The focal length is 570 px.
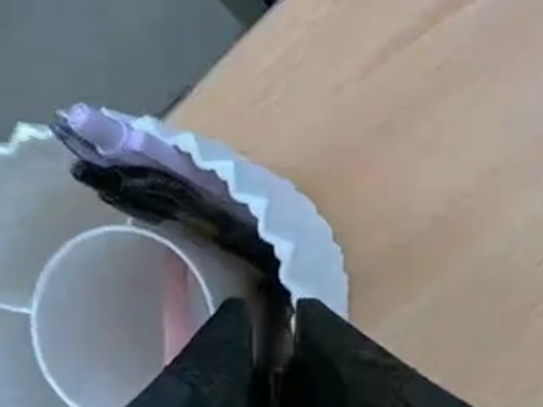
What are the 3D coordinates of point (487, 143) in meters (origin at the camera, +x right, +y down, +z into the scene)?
(0.086, -0.024, 0.239)

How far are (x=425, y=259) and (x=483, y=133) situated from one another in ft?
0.185

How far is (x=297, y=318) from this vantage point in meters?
0.103

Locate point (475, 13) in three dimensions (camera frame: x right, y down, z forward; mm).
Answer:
(82, -77, 241)

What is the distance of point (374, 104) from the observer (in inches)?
9.76

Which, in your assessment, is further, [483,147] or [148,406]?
[483,147]

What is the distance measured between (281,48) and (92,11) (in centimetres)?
111.1

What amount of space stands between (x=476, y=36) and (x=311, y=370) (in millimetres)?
194

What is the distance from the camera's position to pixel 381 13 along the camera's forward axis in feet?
0.816

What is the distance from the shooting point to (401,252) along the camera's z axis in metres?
0.244

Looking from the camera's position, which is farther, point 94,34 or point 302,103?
point 94,34

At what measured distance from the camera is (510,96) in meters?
0.238

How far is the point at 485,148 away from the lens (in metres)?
0.239

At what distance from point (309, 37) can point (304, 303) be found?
176 millimetres

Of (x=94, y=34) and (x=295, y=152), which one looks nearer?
(x=295, y=152)

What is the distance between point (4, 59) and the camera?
1.282m

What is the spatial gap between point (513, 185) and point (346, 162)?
67 mm

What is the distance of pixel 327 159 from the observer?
0.251m

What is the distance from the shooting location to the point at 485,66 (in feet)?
0.787

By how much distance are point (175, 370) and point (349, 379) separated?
0.074ft

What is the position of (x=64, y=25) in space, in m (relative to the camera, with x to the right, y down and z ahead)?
(-0.462, -0.396, 1.248)

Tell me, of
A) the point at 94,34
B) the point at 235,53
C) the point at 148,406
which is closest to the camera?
the point at 148,406

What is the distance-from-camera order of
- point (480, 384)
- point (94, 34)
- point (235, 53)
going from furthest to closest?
point (94, 34) → point (235, 53) → point (480, 384)
